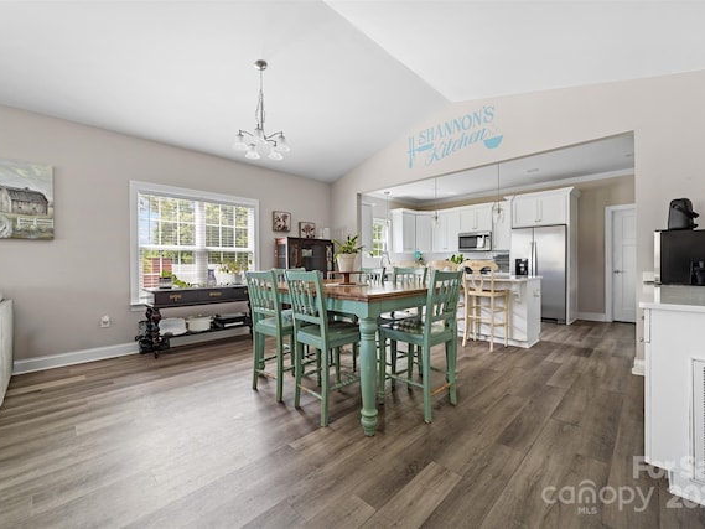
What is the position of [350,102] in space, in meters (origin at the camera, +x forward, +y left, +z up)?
(3.75, 0.02, 1.92)

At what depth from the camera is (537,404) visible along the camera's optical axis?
91.1 inches

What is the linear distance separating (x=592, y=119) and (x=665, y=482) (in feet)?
10.1

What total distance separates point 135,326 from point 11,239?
4.60 ft

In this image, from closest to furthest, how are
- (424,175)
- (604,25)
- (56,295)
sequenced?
(604,25) < (56,295) < (424,175)

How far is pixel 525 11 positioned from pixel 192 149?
3969 mm

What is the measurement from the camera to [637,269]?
9.62ft

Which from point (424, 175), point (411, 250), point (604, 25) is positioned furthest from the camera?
point (411, 250)

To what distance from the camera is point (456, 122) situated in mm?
4009

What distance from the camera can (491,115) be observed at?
3.69 meters

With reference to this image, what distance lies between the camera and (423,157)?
173 inches

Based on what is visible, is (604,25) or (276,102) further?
(276,102)

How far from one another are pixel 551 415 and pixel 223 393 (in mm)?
2478

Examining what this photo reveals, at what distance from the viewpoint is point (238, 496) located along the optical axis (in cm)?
147

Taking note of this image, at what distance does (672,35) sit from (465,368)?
311 centimetres

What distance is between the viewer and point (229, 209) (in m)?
4.75

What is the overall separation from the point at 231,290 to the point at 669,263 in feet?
14.7

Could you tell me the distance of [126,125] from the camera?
367 cm

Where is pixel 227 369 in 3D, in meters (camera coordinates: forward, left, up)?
(3.23, 1.24, -1.05)

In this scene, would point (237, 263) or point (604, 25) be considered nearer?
point (604, 25)

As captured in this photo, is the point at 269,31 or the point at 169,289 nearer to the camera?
the point at 269,31

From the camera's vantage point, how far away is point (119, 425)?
2157mm

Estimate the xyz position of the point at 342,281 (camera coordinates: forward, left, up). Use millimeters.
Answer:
(2967, 86, -162)
